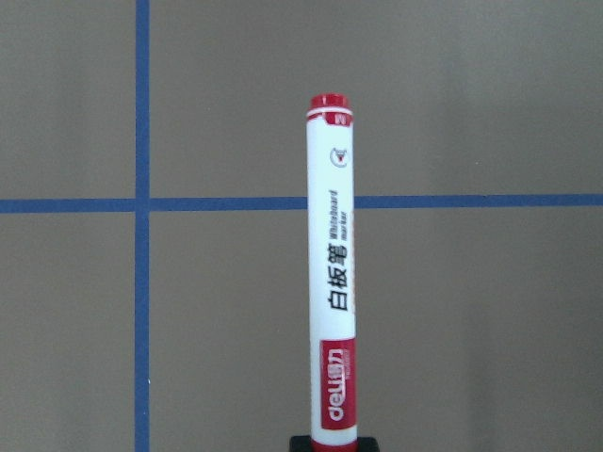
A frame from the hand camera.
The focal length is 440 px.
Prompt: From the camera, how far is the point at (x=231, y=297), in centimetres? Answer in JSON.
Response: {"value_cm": 33.3}

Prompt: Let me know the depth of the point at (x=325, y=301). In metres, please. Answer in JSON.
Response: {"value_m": 0.133}

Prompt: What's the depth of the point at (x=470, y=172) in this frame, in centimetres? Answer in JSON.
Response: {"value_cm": 36.3}

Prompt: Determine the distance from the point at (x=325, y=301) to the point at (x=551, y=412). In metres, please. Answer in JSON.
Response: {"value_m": 0.322}

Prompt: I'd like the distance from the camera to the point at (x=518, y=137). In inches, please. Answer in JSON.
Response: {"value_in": 14.6}

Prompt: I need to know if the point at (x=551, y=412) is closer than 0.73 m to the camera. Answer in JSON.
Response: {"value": true}

